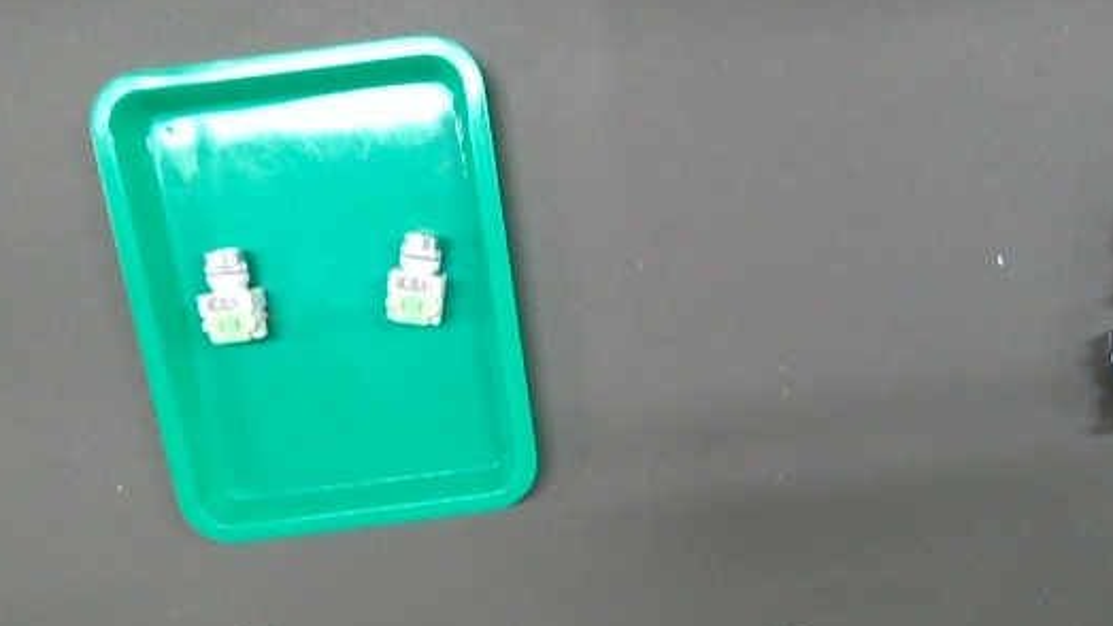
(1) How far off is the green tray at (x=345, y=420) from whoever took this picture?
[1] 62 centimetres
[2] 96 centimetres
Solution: [1]
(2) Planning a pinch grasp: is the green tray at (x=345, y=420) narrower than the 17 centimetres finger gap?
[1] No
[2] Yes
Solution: [1]
